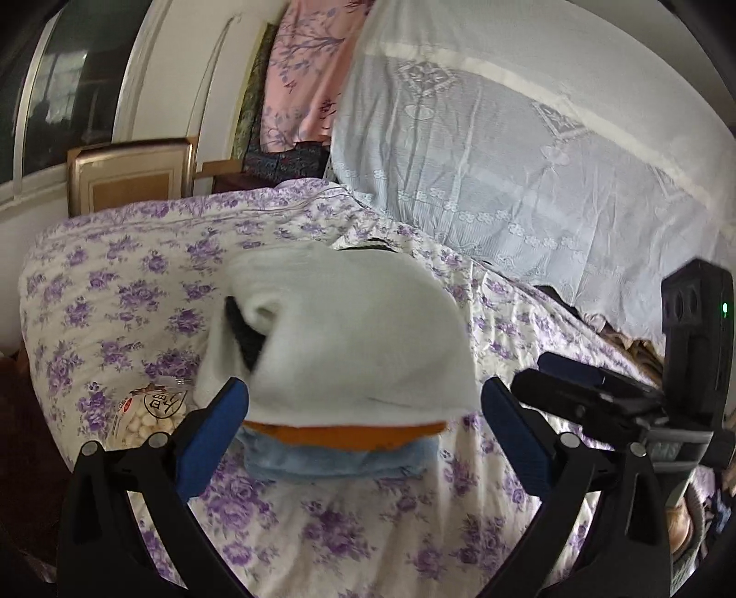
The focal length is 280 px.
distance from the spot at column 356, row 489 to the spot at column 186, row 245? Report lengths in centimeters. A rough figure will do.
46 cm
Of the two, the spot at column 291, row 342 and the spot at column 181, row 100, which is closest to the camera?
the spot at column 291, row 342
Give the 3D distance separating the spot at column 259, row 112 and the spot at column 359, row 104. Report lengths in centimeters. A rough figure will do.
69 cm
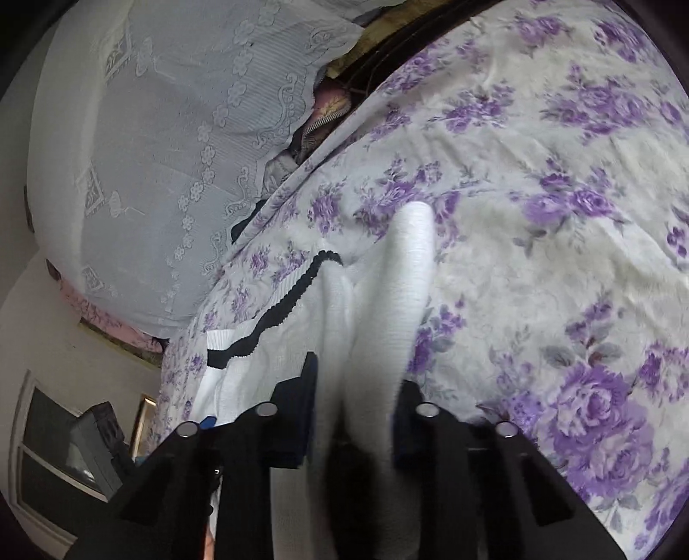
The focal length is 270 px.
distance from the spot at column 491, row 465 to the spot at column 193, row 309? Report lengths in centimeters. A rough figure will do.
103 cm
Of the two, the spot at column 150, row 325 and the spot at column 491, row 465, which is closest to the camera?
the spot at column 491, row 465
Give the 3D distance separating the spot at column 572, row 304 and the spot at column 383, row 158. Report lengths in centimeters. A rough figure will do.
17 cm
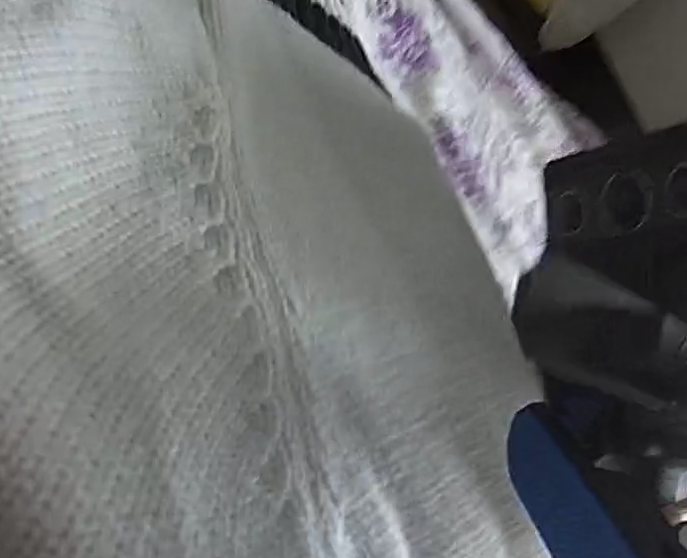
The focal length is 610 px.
distance from the spot at column 233, row 40 to the spot at column 90, row 6? Report lengths in centimeters. A rough figure will do.
4 cm
Of the two, the spot at column 90, row 6 and the spot at column 479, row 194, which is closest to the camera?
the spot at column 90, row 6
Give the 3D distance separating the spot at column 72, row 258 and the spot at column 554, row 32. Report lengths in centimeters. A rough figure will do.
92 cm
